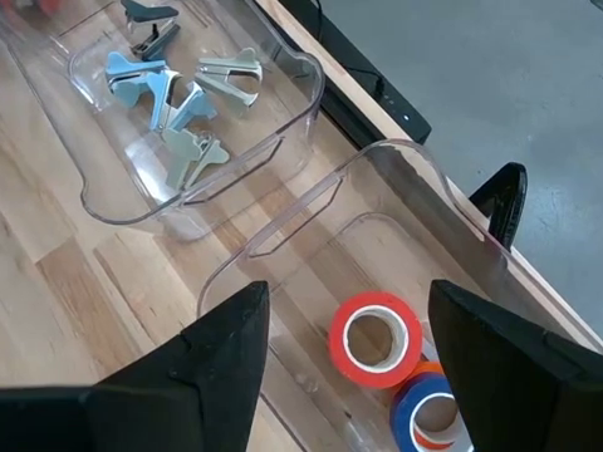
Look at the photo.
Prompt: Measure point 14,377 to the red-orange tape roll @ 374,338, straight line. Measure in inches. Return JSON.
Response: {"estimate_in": 11.1}

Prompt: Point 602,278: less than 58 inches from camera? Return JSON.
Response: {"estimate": true}

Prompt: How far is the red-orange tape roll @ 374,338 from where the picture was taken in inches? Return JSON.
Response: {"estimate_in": 12.2}

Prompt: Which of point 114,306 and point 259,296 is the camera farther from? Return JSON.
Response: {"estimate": "point 114,306"}

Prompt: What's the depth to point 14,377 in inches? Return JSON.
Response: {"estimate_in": 12.7}

